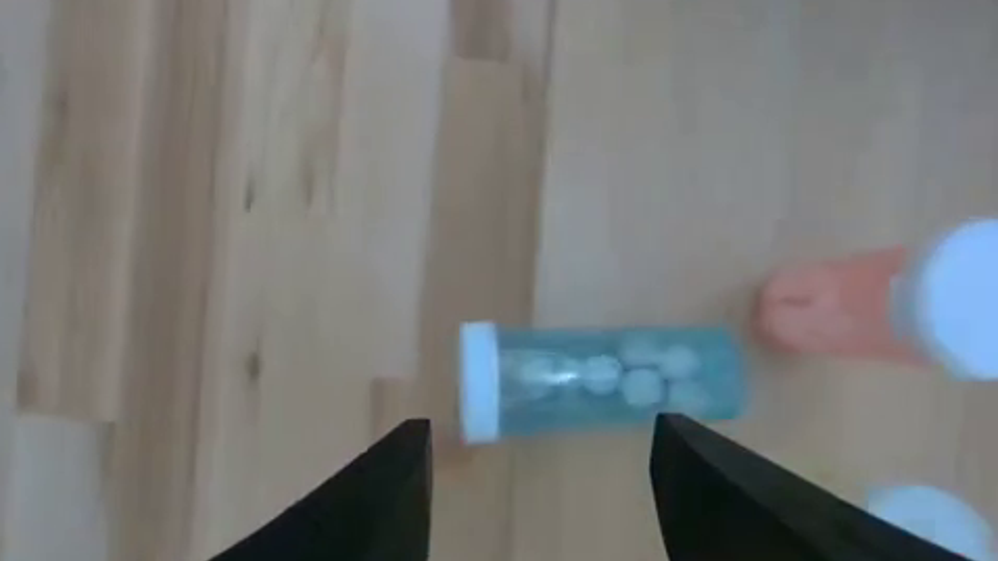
So how long's the blue bottle near 604,372? Don't use digits.
Seven centimetres.
which one is more distant the blue bottle near 604,372 or the orange bottle near 919,301
The blue bottle.
To pick up the blue bottle near 604,372, how wide is it across? Don't use digits.
Two centimetres.
